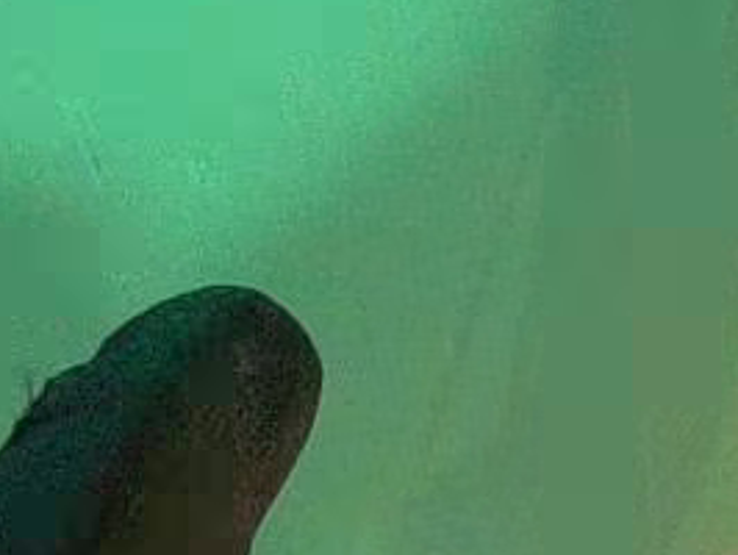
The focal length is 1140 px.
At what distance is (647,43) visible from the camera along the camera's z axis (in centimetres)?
25.3

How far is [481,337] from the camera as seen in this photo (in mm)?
279

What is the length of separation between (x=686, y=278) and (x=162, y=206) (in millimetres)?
141

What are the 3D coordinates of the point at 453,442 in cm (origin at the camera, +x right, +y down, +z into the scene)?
(2.2, 4.2, 29.2)

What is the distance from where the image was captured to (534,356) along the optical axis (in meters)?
0.289

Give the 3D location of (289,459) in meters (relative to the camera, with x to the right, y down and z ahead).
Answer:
(-0.007, 0.017, 0.106)

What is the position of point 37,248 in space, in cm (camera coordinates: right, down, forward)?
(-6.2, -0.6, 22.8)

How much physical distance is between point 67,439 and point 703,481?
297mm

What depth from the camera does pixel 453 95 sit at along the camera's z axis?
243mm

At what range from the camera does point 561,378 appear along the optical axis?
0.296 m

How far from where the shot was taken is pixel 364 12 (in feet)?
0.745

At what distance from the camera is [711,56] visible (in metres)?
0.262

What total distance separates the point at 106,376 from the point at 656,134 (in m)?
0.206

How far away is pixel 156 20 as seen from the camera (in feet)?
0.703

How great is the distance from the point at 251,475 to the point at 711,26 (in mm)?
200

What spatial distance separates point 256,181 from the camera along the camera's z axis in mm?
237

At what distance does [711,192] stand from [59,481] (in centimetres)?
23.9

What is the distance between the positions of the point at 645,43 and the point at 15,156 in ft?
0.442
